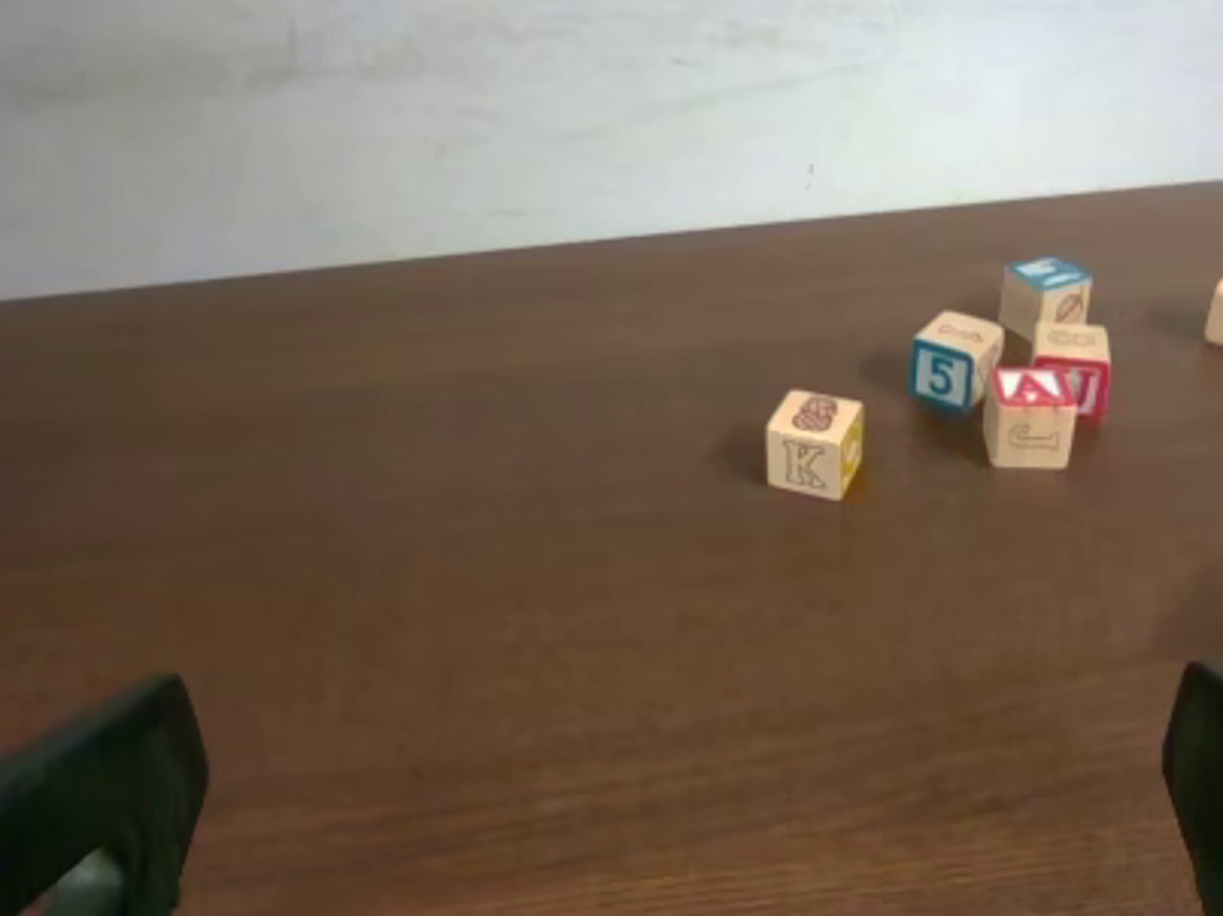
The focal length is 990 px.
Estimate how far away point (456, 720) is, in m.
0.303
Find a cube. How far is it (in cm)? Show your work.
Position in the image: (820, 420)
Opposite edges: (804, 493), (824, 395)
Span in the image = √((824 − 804)² + (493 − 395)²) = 100 px
Actual span ≈ 3.9 cm
Distance from the camera = focal length × actual span / span in the image = 990 × 3.9 / 100 = 38.6 cm
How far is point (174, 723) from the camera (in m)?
0.091
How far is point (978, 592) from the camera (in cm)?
34.0
